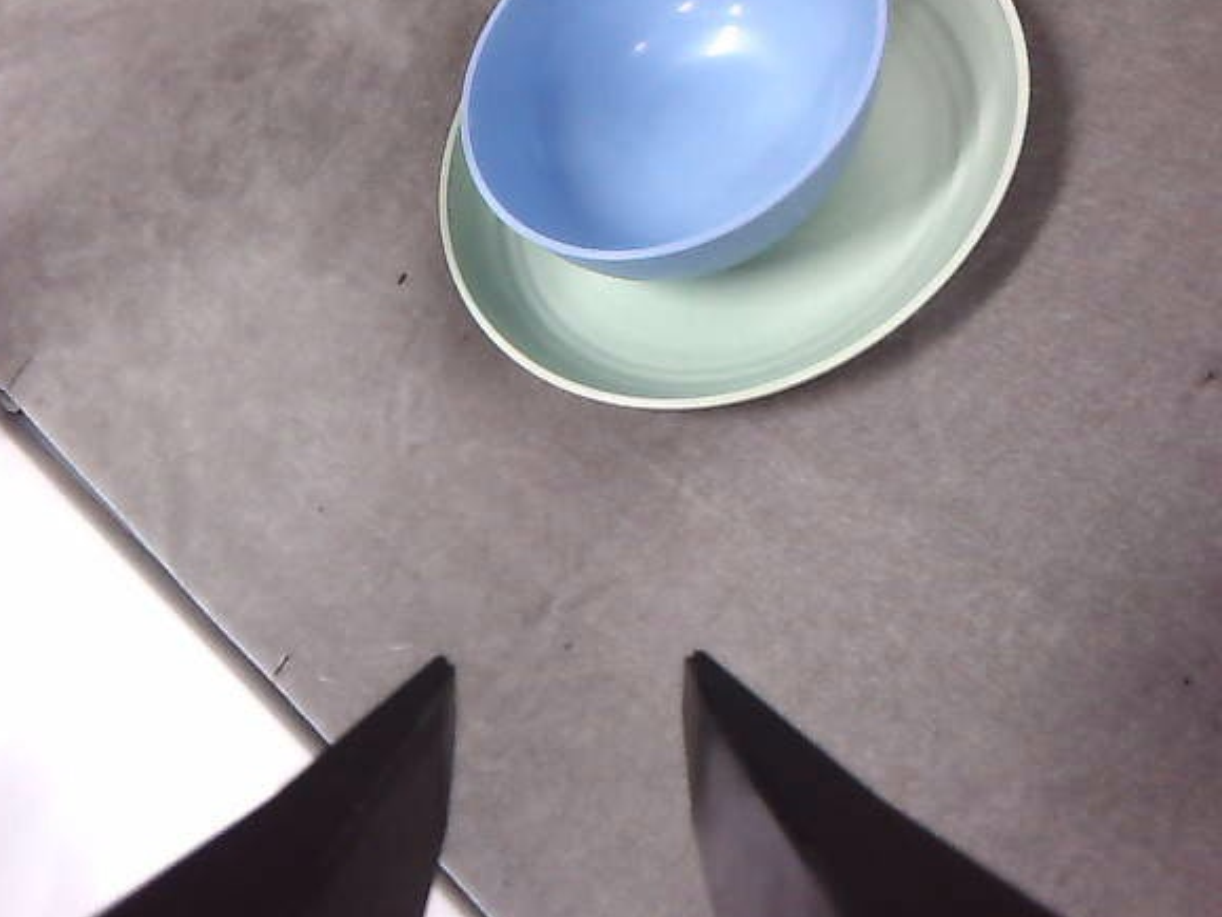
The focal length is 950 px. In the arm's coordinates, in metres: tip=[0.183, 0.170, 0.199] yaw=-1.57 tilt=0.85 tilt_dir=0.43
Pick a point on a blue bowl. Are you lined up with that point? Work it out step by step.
Blue bowl: at (666, 104)
Where the gripper would land if lowered straight down: (825, 773)
Offset right in the picture ≈ -0.033 m
Offset up in the picture ≈ 0.233 m
Picture right, in the arm's axes = (cos(yaw), sin(yaw)) = (cos(-1.57), sin(-1.57)) = (0.001, -1.000)
Picture up, in the arm's axes = (-sin(yaw), cos(yaw)) = (1.000, 0.001)
Move = offset right × picture right + offset up × picture up = -0.033 × (0.001, -1.000) + 0.233 × (1.000, 0.001) = (0.233, 0.033) m
New position = tip + move = (0.183, 0.170) + (0.233, 0.033) = (0.416, 0.203) m
Length of the move = √(0.233² + 0.033²) = 0.235 m
Lined up (within 0.02 m)? 0.235 ≥ 0.02, so no
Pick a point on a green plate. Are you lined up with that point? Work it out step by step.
Green plate: at (755, 329)
Where the gripper would land if lowered straight down: (825, 773)
Offset right in the picture ≈ -0.008 m
Offset up in the picture ≈ 0.140 m
Picture right, in the arm's axes = (cos(yaw), sin(yaw)) = (cos(-1.57), sin(-1.57)) = (0.001, -1.000)
Picture up, in the arm's axes = (-sin(yaw), cos(yaw)) = (1.000, 0.001)
Move = offset right × picture right + offset up × picture up = -0.008 × (0.001, -1.000) + 0.140 × (1.000, 0.001) = (0.140, 0.008) m
New position = tip + move = (0.183, 0.170) + (0.140, 0.008) = (0.323, 0.178) m
Length of the move = √(0.140² + 0.008²) = 0.140 m
Lined up (within 0.02 m)? 0.140 ≥ 0.02, so no
